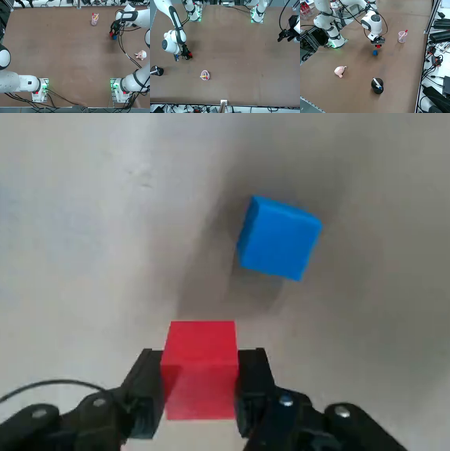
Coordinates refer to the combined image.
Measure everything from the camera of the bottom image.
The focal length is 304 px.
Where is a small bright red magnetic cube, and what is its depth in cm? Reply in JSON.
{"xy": [200, 368], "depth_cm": 12.4}
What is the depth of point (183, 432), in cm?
25.6
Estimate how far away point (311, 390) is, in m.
0.244
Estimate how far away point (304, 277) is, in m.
0.207
